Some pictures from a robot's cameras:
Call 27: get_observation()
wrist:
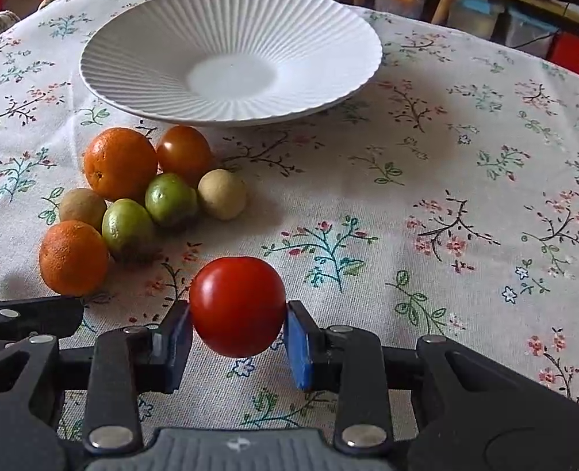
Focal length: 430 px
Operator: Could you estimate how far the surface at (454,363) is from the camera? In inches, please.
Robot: 3.3 inches, roughly.
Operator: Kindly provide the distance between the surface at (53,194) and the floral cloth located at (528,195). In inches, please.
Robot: I'd say 11.7 inches.
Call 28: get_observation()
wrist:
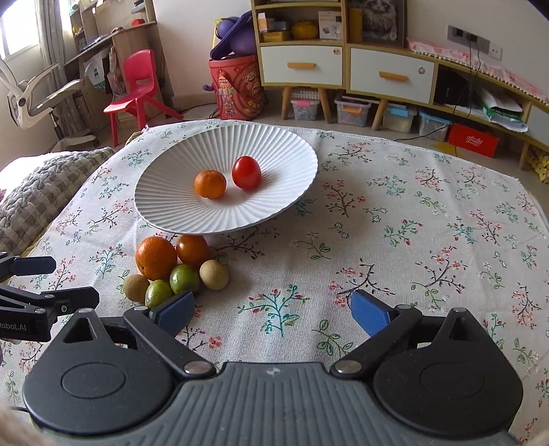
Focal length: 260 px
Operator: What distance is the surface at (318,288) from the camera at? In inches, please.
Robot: Close to 8.1 inches.
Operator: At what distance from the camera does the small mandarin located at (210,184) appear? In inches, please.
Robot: I'd say 10.7 inches.
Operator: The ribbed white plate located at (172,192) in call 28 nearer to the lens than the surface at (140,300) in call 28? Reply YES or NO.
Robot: NO
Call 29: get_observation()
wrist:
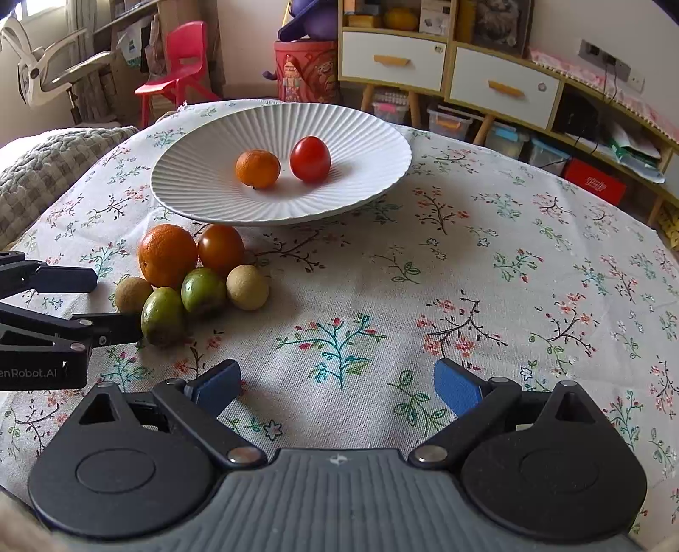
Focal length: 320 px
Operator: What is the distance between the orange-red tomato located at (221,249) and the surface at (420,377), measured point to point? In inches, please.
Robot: My estimate is 5.2 inches.
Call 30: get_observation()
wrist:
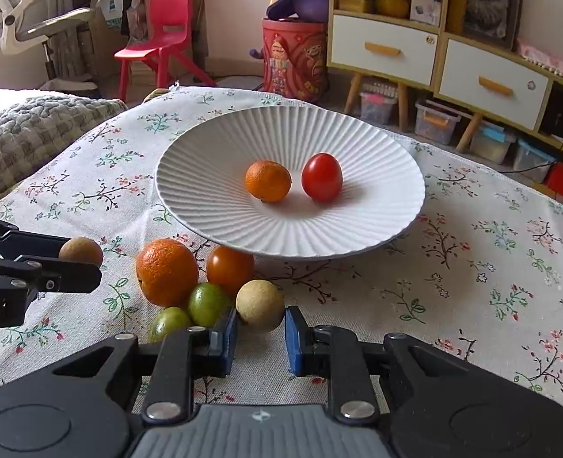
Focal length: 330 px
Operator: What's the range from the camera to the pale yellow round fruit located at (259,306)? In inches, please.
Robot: That's 5.1 inches.
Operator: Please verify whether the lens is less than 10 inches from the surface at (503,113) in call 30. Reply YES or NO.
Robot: NO
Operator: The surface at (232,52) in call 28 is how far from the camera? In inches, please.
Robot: Somewhere near 41.6 inches.
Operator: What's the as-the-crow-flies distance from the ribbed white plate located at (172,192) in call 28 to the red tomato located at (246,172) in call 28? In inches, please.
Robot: Around 3.6 inches.
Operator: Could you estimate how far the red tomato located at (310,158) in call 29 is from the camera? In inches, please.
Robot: Its depth is about 9.2 inches.
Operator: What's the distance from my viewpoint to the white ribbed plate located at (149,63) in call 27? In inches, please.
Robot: About 11.1 inches.
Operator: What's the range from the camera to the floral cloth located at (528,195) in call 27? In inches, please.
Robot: Approximately 9.8 inches.
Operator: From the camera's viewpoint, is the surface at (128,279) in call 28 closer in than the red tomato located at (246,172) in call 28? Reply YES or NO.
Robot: YES
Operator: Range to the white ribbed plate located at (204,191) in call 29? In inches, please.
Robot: 8.7 inches or so.
